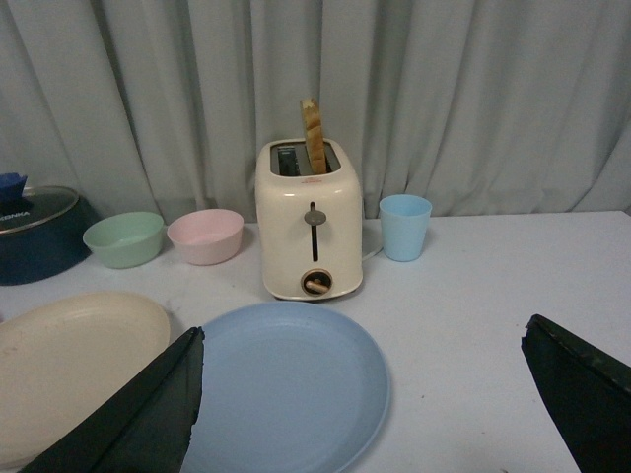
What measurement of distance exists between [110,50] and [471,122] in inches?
21.31

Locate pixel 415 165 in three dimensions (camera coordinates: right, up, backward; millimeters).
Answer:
(163, 125, -643)

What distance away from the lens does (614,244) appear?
2.021 feet

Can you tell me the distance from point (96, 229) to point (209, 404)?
389mm

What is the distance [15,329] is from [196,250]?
23.4 cm

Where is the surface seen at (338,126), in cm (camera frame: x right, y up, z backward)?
(3.4, 17.3, -59.2)

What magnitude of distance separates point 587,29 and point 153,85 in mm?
615

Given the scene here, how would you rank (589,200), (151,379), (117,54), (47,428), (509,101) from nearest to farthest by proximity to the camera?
(151,379) < (47,428) < (117,54) < (509,101) < (589,200)

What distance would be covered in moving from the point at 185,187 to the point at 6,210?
250 millimetres

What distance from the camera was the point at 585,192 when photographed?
0.69m

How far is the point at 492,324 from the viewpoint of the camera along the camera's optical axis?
0.47 m

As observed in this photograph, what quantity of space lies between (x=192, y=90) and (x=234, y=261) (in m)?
0.26

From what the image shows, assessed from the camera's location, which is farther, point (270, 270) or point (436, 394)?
point (270, 270)

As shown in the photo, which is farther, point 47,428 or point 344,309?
point 344,309

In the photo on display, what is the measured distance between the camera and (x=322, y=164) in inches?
19.56

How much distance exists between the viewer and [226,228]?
660mm

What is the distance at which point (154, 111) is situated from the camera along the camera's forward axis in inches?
22.97

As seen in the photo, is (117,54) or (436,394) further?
(117,54)

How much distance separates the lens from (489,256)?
601mm

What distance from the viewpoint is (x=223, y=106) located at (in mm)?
575

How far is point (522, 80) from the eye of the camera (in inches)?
22.63

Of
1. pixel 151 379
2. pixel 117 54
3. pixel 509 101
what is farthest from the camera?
pixel 509 101

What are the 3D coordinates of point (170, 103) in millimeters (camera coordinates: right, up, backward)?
(-212, 200, -567)
